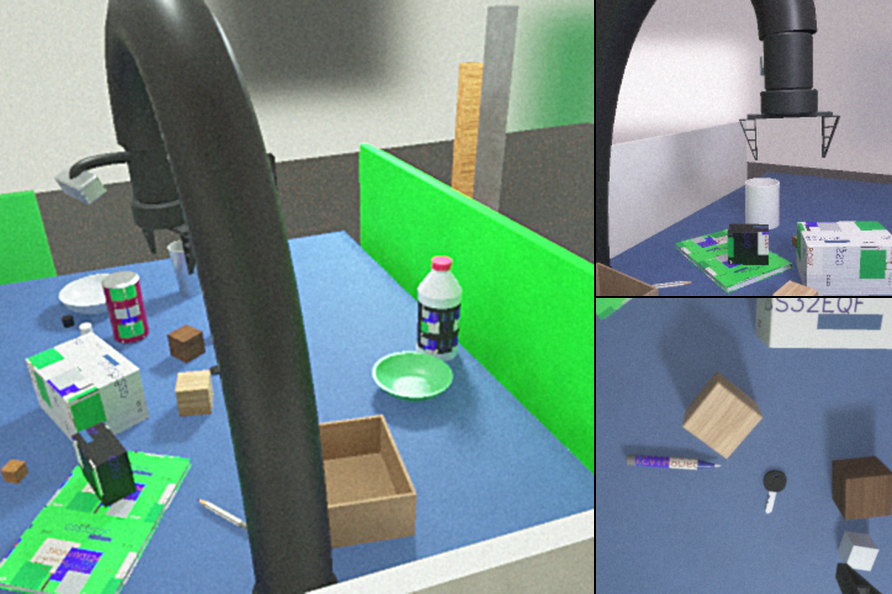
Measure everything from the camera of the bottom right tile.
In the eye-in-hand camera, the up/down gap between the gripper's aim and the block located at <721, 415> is 0.3 cm up.
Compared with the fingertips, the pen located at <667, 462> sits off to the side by 5.0 cm to the left.
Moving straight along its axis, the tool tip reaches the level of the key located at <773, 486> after 24.6 cm.
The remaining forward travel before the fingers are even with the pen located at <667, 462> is 23.6 cm.
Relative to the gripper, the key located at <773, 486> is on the right.
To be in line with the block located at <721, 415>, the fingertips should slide 0.3 cm to the right.
